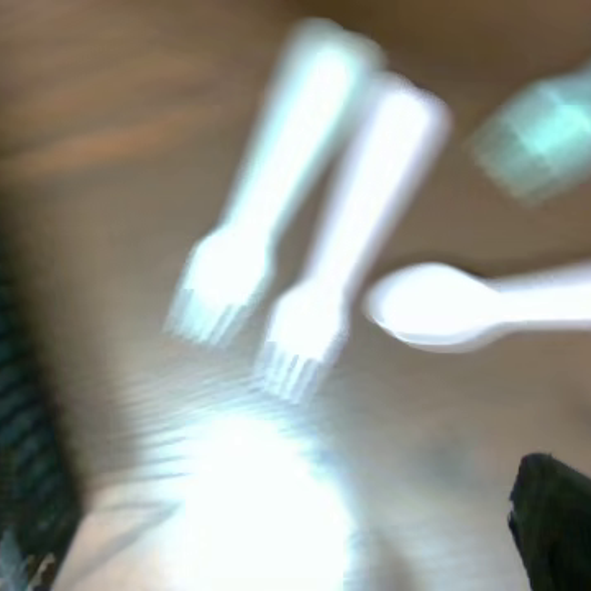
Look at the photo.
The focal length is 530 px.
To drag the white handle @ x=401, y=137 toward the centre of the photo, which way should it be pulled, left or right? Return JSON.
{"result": "left"}

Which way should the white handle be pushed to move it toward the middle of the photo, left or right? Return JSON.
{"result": "left"}

